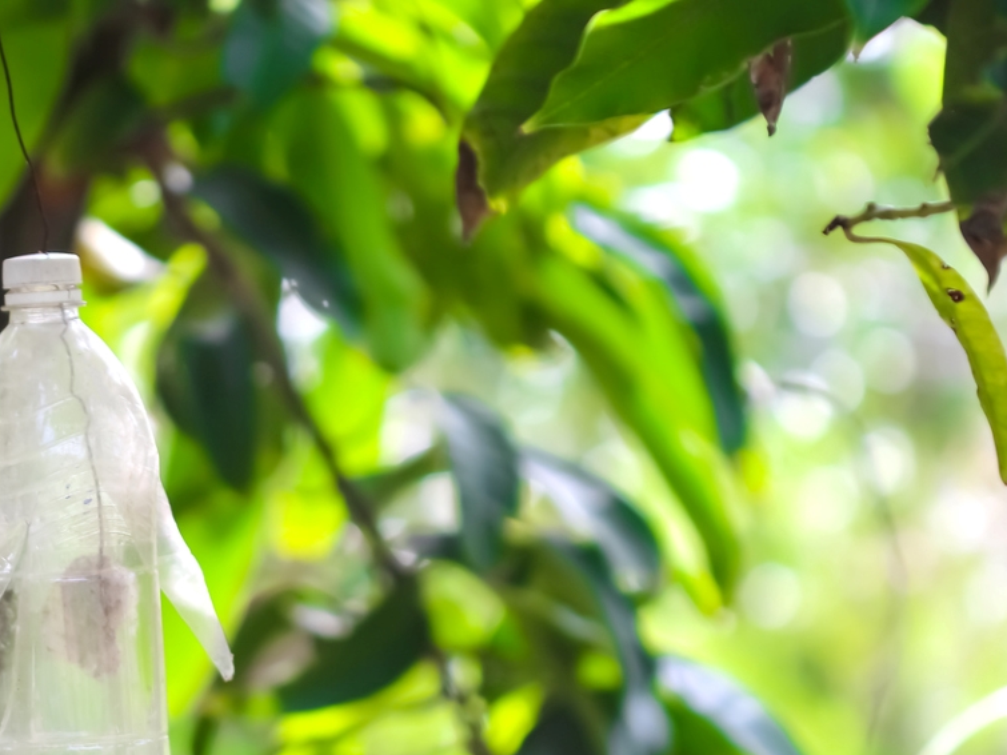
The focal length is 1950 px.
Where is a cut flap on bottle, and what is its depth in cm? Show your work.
Position in the image: (190, 588)
Endpoints: (159, 491), (226, 680)
Apparent size = sqrt((226 - 159)^2 + (680 - 491)^2) = 201 px
Physical size: about 7.8 cm
Distance = focal length * physical size / apparent size = 1950 * 7.8 / 201 = 75.7 cm
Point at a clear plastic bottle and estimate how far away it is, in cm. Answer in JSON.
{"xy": [66, 644], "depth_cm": 77.2}
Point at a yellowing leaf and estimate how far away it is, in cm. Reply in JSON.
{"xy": [972, 343], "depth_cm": 74.2}
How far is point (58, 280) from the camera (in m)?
0.751
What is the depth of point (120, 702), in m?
0.779
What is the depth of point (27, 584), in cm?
76.4
